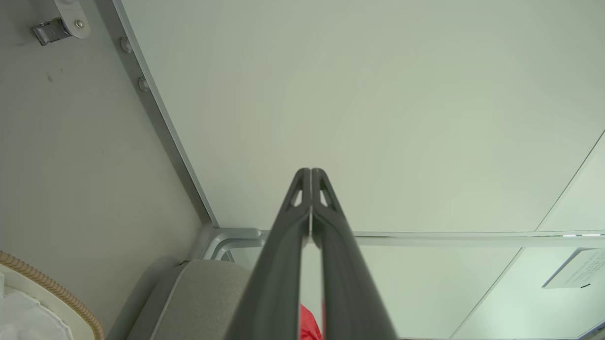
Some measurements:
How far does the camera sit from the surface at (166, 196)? ~0.732 metres
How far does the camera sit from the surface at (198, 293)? ~0.624 metres
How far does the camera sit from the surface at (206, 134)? ~0.661 metres
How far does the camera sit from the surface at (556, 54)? ~0.449 metres
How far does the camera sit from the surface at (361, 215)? ~0.799 metres
